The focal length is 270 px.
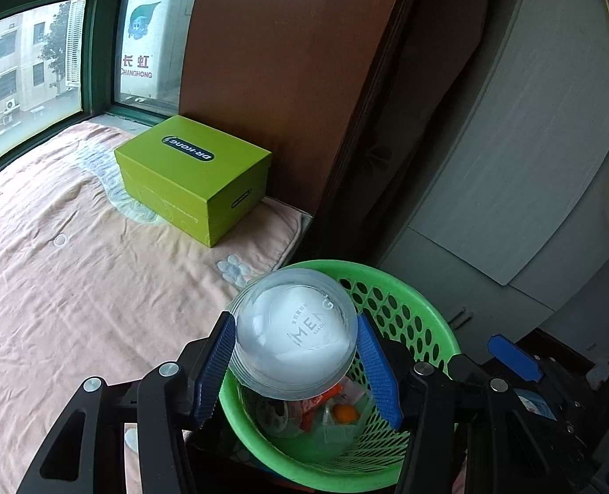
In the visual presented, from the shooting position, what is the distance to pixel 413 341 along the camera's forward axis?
337 millimetres

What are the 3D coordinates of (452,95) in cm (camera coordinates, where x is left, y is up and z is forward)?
(-37.0, 37.4, 52.4)

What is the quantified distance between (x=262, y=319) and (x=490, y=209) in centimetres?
64.0

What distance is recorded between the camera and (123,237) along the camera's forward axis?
0.327 metres

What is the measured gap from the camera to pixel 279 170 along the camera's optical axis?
0.431 metres

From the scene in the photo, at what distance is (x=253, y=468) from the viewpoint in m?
0.331

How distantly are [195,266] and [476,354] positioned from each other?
3.561ft

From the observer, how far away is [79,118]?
53.2 cm

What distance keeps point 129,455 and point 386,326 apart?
36.2 cm

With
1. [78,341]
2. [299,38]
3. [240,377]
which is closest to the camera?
[240,377]

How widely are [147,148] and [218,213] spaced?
16.3 centimetres

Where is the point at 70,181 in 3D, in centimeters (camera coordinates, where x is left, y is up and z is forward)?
(45.0, 13.0, 36.9)

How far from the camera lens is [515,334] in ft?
2.438

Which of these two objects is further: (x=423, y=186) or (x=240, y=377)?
(x=423, y=186)

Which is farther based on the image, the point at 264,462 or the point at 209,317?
the point at 209,317

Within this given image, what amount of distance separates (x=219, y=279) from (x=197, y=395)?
270 millimetres

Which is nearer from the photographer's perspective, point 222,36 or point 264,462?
point 264,462

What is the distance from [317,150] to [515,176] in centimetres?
46.8

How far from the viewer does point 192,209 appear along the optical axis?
316mm

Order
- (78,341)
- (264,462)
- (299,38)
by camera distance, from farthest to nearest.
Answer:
1. (299,38)
2. (78,341)
3. (264,462)

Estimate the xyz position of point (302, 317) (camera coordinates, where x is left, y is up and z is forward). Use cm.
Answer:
(0.1, -3.2, 12.2)

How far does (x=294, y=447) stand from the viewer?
351 mm

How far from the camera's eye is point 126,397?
6.2 centimetres
